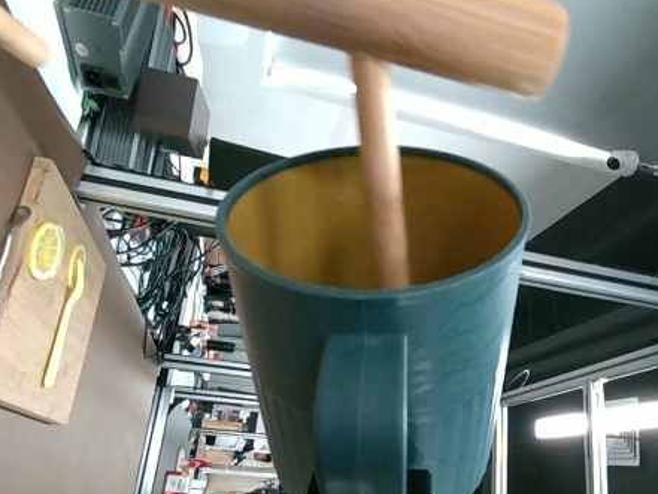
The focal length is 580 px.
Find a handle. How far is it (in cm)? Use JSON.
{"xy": [361, 381], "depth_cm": 11.7}
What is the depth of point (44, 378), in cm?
66.8
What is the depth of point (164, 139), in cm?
79.8
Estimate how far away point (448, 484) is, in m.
0.158
